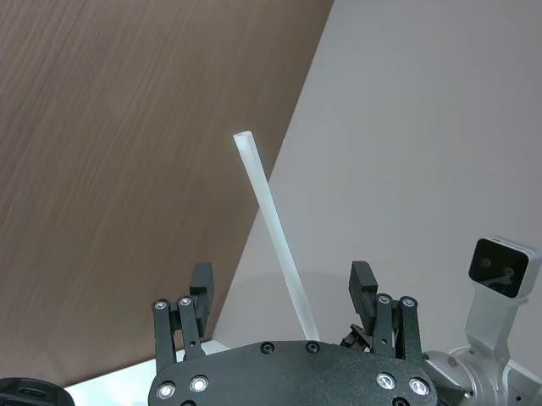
What depth would a depth sensor at the camera report for the surface at column 217, row 183? Answer: 24.8 in
How far off is the surface at column 470, row 200 from whoever took this picture? Answer: 26.5 in
Give the 3D distance separating the surface at column 141, row 102 and the surface at column 470, row 200. Answer: 25.0 in
Give me the depth of the surface at column 521, row 352. Answer: 23.0 in
Which one is more in the foreground, the surface at column 385, row 122 or the surface at column 141, row 102? Answer: the surface at column 141, row 102
